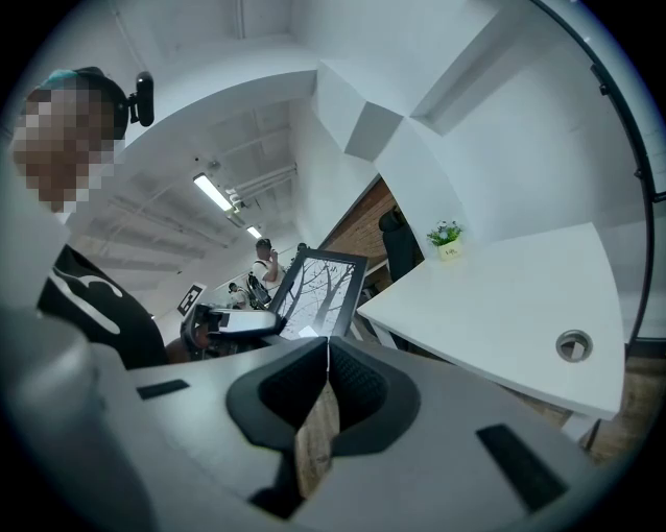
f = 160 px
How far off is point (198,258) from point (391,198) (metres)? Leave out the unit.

5.95

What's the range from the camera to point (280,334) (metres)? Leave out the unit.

0.18

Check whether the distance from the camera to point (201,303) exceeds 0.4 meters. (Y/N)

N

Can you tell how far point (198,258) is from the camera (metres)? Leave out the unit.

4.38

